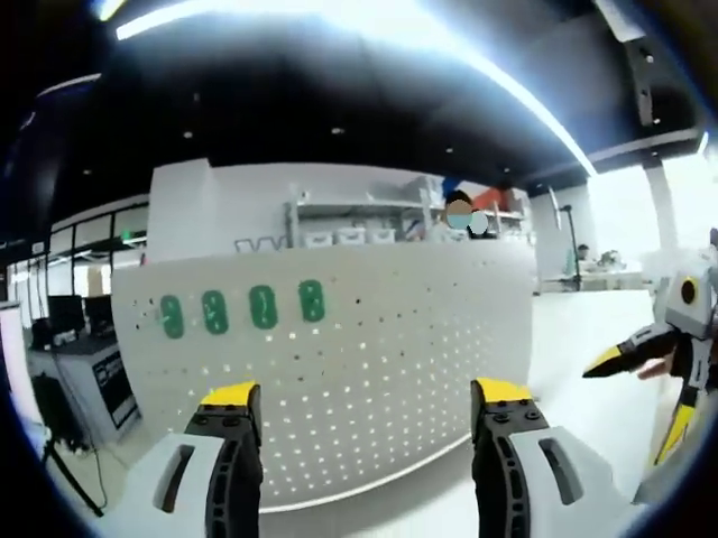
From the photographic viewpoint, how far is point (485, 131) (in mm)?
2378

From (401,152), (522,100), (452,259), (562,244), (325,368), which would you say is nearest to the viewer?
(325,368)

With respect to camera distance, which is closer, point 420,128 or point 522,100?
point 522,100

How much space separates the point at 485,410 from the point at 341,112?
8.250ft

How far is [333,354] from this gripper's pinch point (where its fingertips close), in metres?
0.138

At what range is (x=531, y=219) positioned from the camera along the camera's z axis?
4.145 metres

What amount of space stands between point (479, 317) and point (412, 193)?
2918 millimetres

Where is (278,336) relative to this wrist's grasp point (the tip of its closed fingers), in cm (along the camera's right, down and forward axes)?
(-8.4, 1.5, 10.5)

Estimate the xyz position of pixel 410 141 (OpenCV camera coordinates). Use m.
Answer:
(0.580, -1.618, 2.565)

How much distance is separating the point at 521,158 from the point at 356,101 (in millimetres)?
2951

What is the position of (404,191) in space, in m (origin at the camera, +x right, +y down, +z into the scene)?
(0.578, -1.144, 3.135)

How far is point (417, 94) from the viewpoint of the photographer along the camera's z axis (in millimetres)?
1797

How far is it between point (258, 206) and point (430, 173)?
2.550 metres

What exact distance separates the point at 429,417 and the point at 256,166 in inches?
116.67

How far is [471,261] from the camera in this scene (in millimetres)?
347

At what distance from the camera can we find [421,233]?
10.448 feet

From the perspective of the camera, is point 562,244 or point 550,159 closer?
point 550,159

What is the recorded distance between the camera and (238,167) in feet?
7.762

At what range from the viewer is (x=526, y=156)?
9.555 ft

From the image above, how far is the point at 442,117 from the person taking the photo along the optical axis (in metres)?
2.139

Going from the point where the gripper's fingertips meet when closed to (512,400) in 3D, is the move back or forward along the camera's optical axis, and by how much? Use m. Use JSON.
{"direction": "back", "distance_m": 0.054}

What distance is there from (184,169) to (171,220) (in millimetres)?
616

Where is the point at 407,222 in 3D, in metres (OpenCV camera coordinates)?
(0.623, -0.707, 3.206)

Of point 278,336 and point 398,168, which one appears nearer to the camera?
point 278,336

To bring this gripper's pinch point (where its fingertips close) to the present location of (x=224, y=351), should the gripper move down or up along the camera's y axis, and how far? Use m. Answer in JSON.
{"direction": "down", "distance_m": 0.029}

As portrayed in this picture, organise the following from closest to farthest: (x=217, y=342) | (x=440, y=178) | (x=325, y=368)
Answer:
1. (x=217, y=342)
2. (x=325, y=368)
3. (x=440, y=178)

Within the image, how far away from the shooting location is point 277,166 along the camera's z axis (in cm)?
255.6
